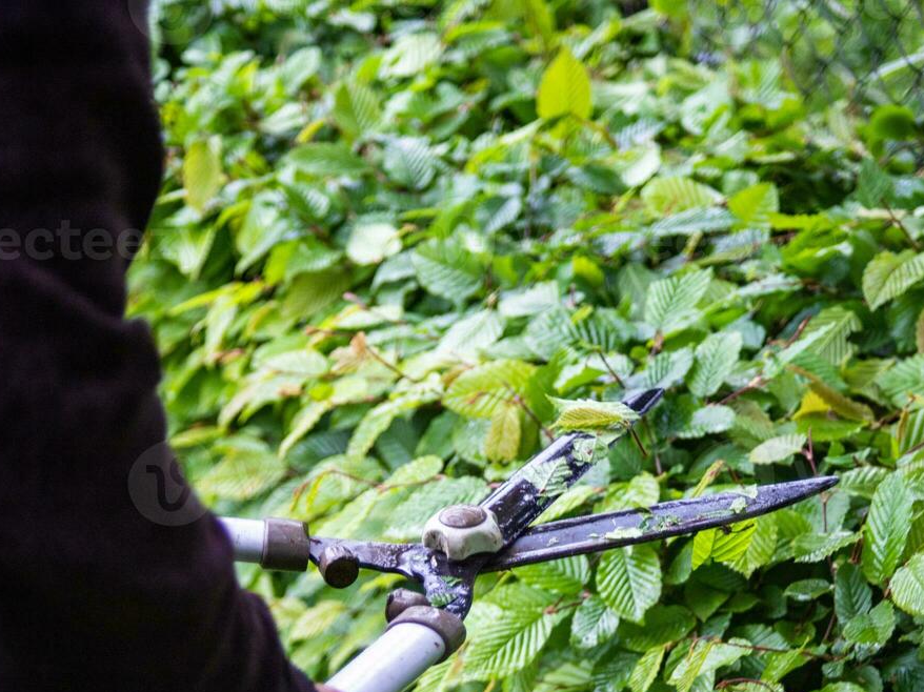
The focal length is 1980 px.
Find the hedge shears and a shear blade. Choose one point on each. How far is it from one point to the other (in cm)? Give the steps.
Hedge shears: at (450, 582), depth ≈ 110.6 cm
Shear blade: at (653, 523), depth ≈ 111.7 cm
Gap in the image plane ≈ 11.9 cm
Depth gap = 111.7 - 110.6 = 1.1 cm
Straight-line distance = √(gap in the image plane² + depth gap²) = √(11.9² + 1.1²) = 12.0 cm
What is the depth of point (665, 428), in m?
1.45
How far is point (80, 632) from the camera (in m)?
0.77
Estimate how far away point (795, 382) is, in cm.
146.9
